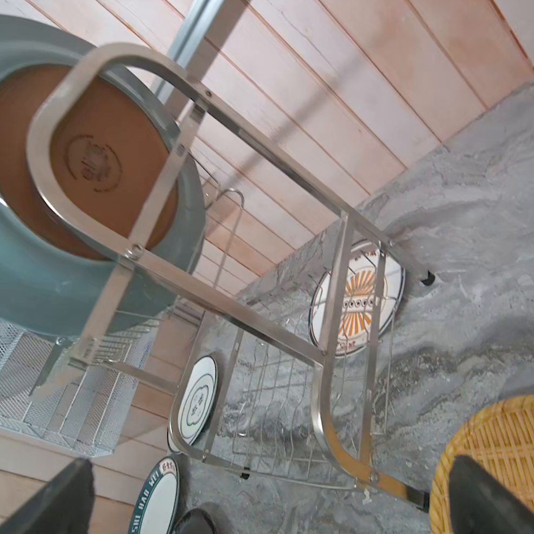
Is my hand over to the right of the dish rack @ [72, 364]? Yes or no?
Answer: yes
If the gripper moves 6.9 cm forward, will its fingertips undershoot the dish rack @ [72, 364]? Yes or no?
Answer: yes
